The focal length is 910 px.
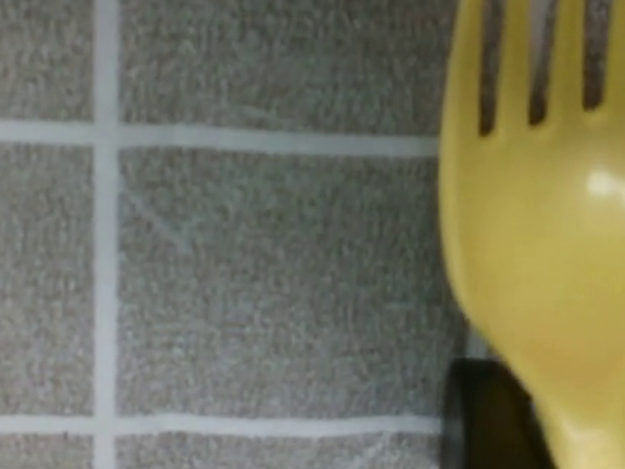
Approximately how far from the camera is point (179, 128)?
120 millimetres

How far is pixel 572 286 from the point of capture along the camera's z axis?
0.113 m

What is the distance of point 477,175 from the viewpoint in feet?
0.366

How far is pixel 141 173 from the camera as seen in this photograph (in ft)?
0.406

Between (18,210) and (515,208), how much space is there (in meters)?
0.066

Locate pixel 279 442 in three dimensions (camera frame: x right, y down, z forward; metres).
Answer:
(-0.005, 0.033, 0.146)

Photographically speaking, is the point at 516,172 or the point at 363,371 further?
the point at 363,371

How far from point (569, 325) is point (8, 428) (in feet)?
0.271

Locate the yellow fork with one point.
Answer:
(555, 261)

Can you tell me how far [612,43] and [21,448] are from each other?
0.101 meters

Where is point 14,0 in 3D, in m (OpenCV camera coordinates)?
(-0.037, -0.029, 0.111)

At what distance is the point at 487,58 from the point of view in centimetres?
11.4

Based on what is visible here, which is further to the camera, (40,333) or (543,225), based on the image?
(40,333)

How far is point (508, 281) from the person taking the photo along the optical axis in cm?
11.2

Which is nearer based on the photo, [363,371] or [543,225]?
[543,225]

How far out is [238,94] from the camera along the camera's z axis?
12.0cm

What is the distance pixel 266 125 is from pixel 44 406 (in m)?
0.055

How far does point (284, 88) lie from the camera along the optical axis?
12.0 cm
